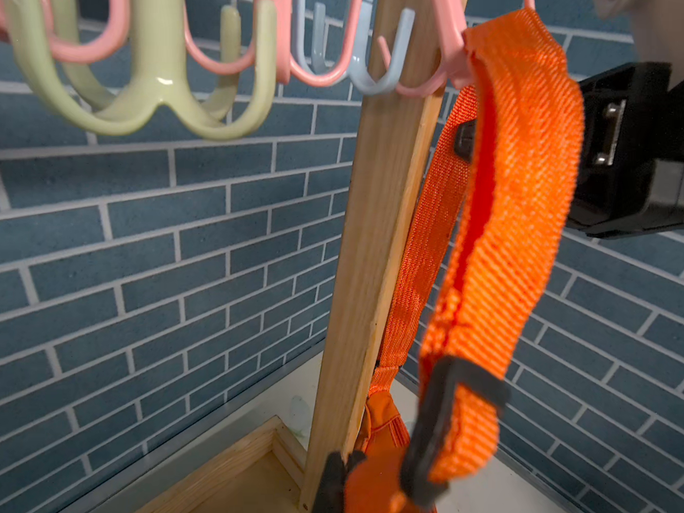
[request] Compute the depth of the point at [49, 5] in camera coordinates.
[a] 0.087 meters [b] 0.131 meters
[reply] a
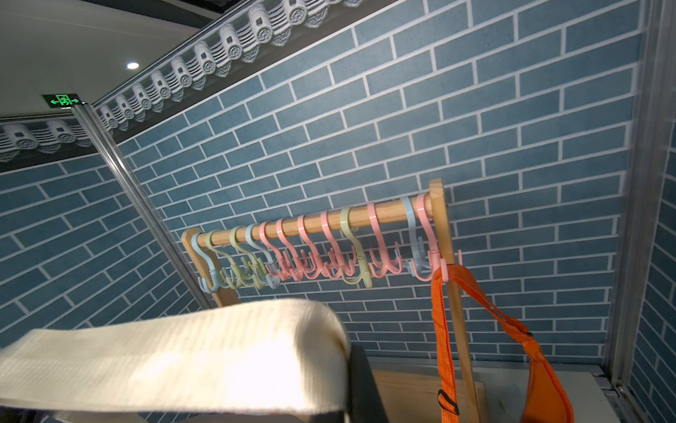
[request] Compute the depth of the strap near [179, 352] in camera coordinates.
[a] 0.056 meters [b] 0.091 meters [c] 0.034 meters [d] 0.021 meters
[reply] b
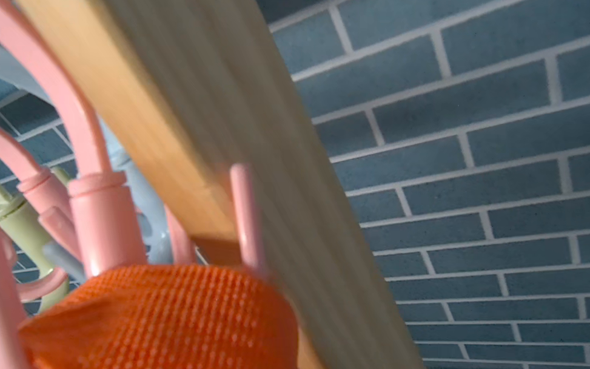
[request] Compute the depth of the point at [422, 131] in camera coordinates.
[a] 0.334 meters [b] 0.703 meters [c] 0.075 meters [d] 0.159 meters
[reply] a
